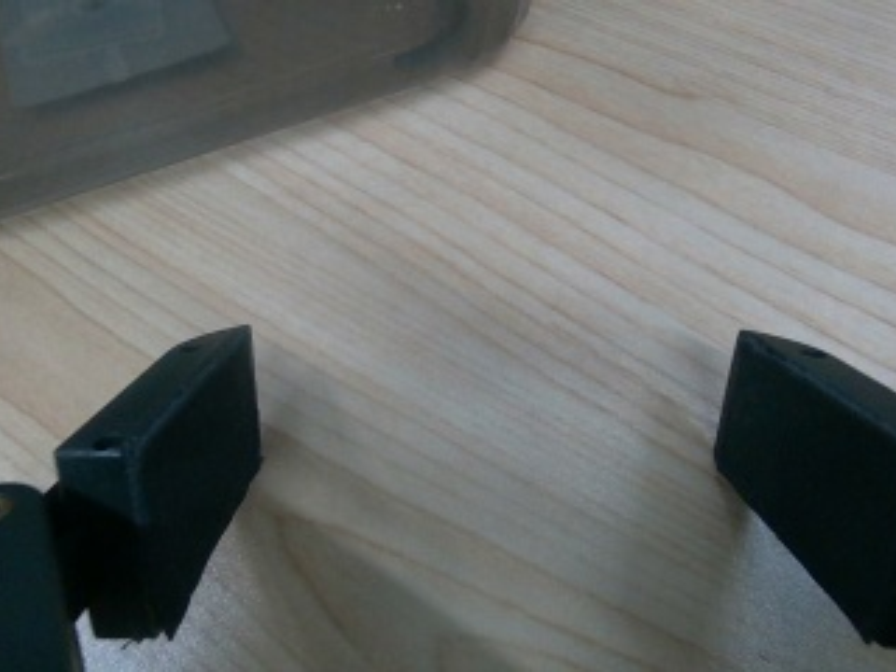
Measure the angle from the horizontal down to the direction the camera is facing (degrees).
62
